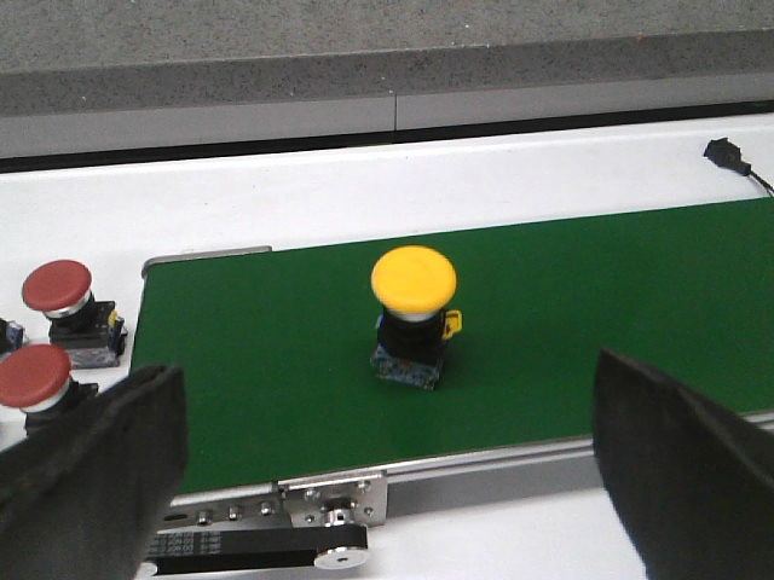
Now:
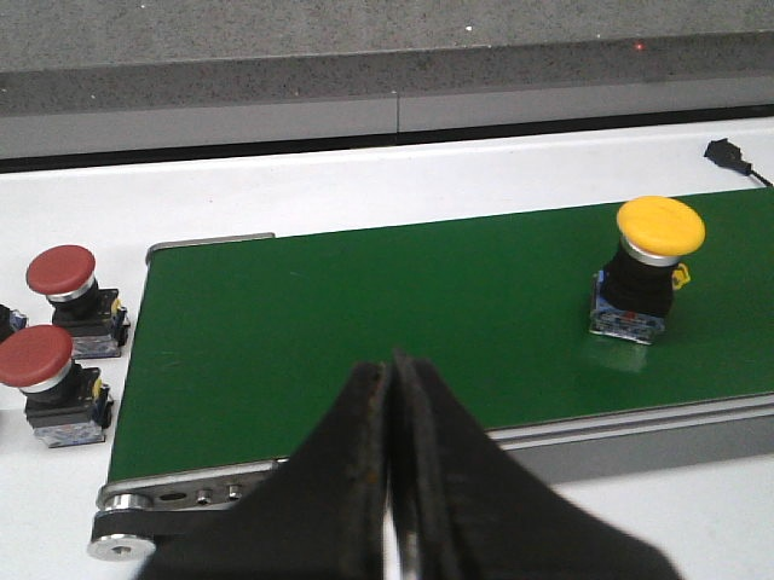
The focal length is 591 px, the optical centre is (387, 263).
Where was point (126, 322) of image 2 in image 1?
[124, 331]
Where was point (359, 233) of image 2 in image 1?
[356, 246]
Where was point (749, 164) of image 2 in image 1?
[748, 165]
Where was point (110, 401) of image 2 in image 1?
hidden
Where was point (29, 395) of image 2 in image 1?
[29, 414]
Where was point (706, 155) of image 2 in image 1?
[706, 154]
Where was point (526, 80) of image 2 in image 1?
[525, 78]
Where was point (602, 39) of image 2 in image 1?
[603, 37]
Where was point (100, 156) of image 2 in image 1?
[94, 156]
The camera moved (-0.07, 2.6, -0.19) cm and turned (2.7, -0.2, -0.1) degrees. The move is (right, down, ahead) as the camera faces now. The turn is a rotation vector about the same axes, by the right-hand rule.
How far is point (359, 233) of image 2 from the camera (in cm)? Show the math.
Match in image 1: (356, 246)
Lens distortion: small
Without the rotation = (356, 246) rotated by (-2.7, 0.2, 0.1) degrees = (358, 274)
Disparity in y = 274 - 233 = 41 px
Pixels from centre = 274 - 263 = 11 px
Depth = (focal length * move down - pixels from centre * move ahead) / disparity = (591 * 2.6 - 11 * (-0.19)) / 41 = (1536.6 - (-2.09)) / 41 = 1538.69 / 41 = 37.5 cm
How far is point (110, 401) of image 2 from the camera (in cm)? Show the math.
Match in image 1: hidden, so can't triangulate
Depth by eye ~ 36.7 cm
